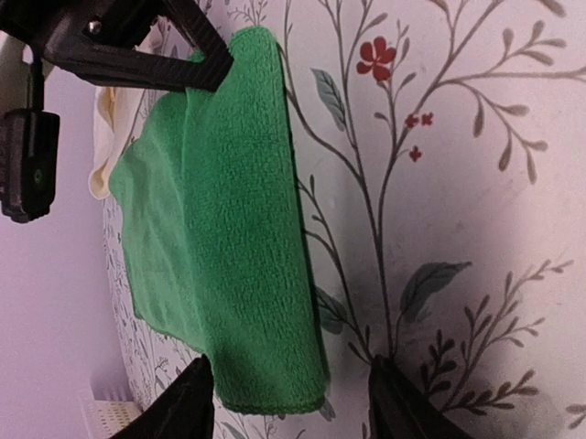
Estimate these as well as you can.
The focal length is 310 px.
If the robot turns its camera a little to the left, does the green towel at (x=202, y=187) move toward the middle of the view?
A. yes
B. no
A
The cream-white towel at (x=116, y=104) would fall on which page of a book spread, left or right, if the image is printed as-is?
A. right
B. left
B
